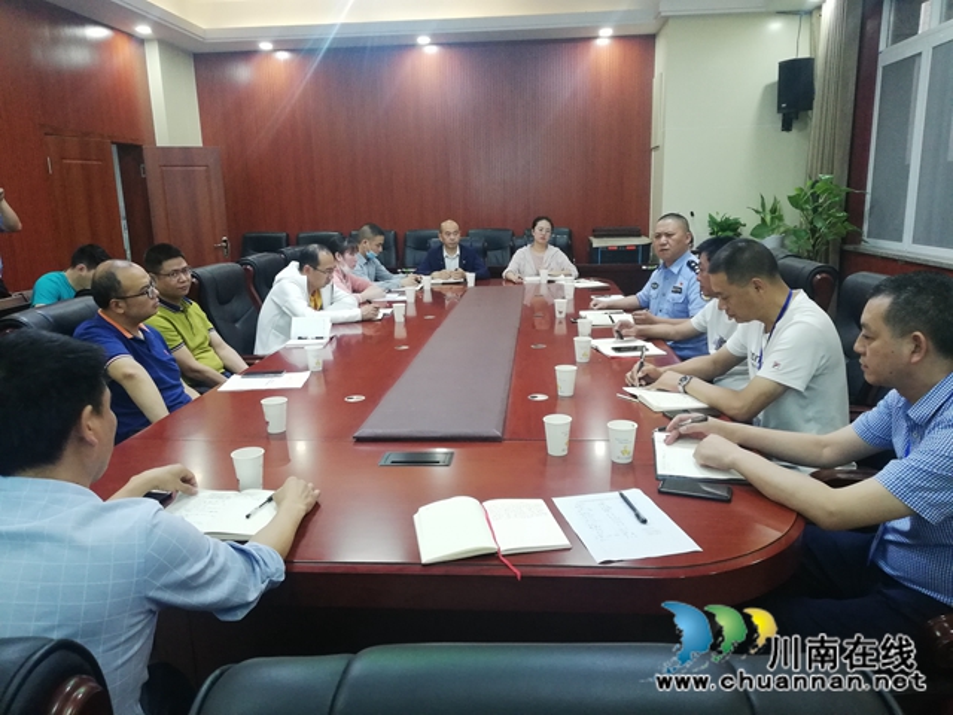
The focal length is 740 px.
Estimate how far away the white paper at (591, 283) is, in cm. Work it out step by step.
Edges: (573, 283), (608, 283)
Real size ≈ 25.6 cm
Size in pixels = 608 − 573 = 35 px
Distance = focal length × real size ÷ size in pixels = 740 × 25.6 ÷ 35 = 541.3 cm
